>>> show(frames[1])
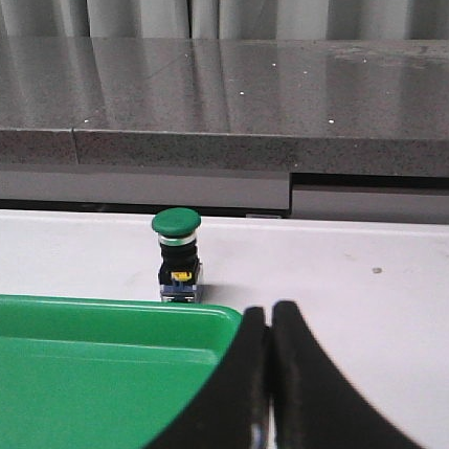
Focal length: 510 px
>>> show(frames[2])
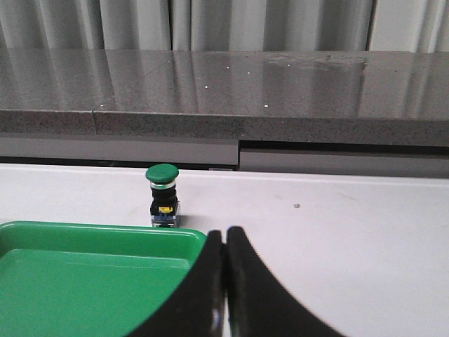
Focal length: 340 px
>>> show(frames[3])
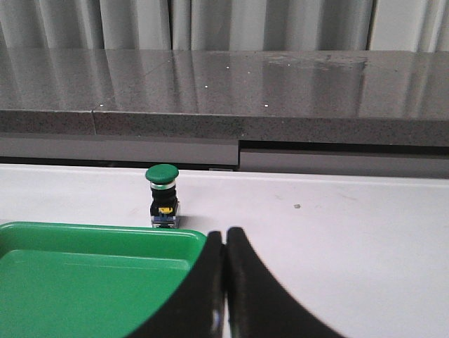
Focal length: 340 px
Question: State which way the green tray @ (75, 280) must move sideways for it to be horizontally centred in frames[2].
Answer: right

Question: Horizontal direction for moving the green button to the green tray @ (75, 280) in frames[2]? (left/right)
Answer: left

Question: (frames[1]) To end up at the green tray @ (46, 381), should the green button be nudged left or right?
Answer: left

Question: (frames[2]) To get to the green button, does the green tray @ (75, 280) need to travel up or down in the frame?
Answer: up

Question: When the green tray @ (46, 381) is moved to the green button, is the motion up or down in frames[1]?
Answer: up

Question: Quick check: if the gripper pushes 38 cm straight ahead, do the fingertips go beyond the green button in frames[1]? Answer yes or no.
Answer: yes

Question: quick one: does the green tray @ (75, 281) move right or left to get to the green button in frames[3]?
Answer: right

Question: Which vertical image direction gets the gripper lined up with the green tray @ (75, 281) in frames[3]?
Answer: down

